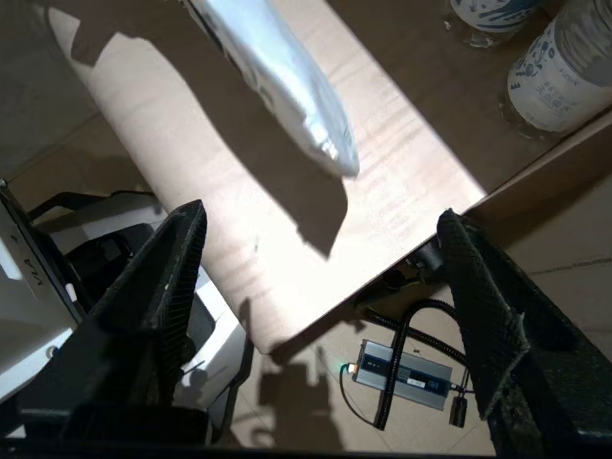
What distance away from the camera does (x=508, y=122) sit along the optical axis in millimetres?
335

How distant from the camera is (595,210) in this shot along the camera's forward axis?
532 mm

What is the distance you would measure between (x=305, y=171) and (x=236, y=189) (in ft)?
0.180

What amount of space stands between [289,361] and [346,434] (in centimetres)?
22.2

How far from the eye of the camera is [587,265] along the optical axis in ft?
2.026

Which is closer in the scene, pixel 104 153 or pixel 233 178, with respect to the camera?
pixel 233 178

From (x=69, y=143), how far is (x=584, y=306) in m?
1.315

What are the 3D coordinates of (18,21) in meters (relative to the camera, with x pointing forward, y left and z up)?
(1.276, 0.926, 0.667)

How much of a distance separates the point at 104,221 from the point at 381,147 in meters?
0.704

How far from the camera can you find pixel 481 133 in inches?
13.24

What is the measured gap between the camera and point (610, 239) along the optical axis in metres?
0.547

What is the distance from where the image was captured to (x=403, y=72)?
34.4 centimetres

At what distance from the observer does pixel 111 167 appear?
1175 mm

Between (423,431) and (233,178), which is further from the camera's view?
(423,431)

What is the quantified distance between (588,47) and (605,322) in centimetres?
58.9

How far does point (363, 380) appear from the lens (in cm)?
102.3

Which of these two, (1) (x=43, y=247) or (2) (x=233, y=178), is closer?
(2) (x=233, y=178)

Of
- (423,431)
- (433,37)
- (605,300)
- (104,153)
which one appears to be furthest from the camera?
(104,153)

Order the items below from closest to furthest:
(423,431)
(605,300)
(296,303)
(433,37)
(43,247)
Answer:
(296,303)
(433,37)
(43,247)
(605,300)
(423,431)

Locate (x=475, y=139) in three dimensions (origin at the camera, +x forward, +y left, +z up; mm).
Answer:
(335, -135, 72)

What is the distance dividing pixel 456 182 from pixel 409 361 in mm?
800

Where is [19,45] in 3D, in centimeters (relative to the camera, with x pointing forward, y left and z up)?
(125.7, 90.7, 58.2)

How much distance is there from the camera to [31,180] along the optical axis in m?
1.152
